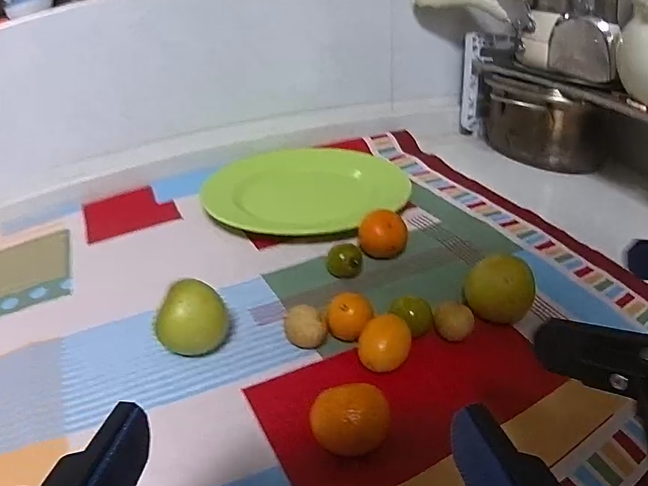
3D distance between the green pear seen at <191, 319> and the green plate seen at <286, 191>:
26.1 cm
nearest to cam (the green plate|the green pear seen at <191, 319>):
the green pear
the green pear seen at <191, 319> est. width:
4.6 cm
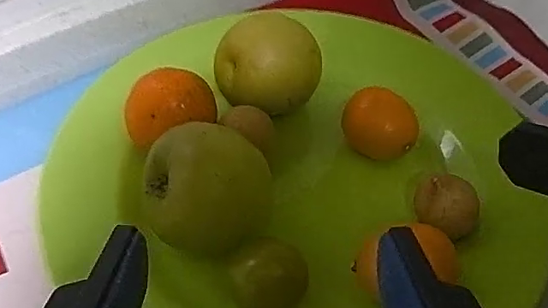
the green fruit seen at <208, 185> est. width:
4.8 cm
